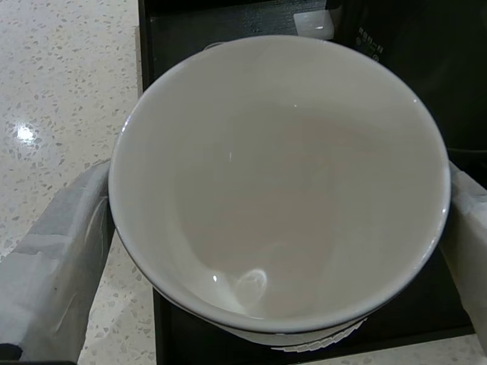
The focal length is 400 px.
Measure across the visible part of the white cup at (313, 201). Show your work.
True span ≈ 9.0 cm
Edge pixels: (132, 113), (428, 258)
Span in the image = √((428 − 132)² + (258 − 113)²) = 330 px
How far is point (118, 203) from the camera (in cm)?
10.9
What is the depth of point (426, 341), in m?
0.168
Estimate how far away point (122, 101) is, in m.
0.261
